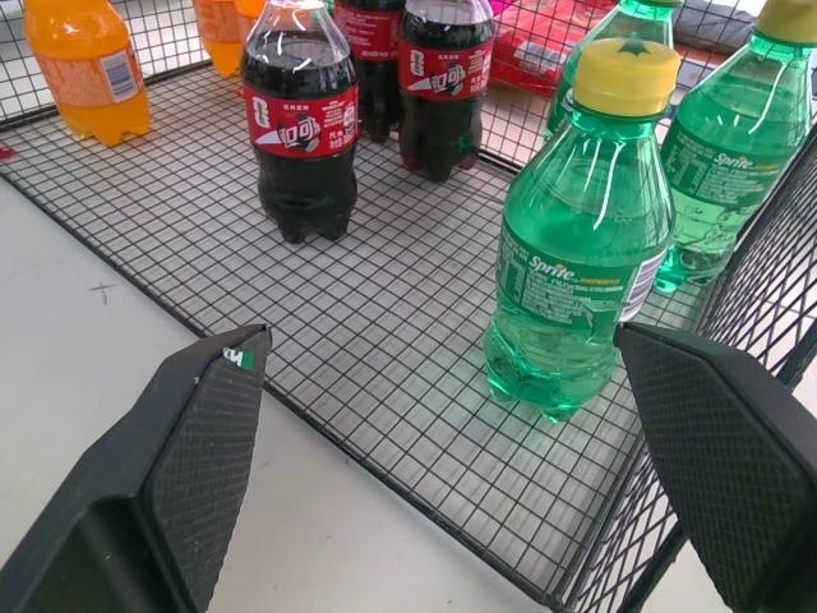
**What's the green bottle's width? (Unit: mm)**
~59 millimetres

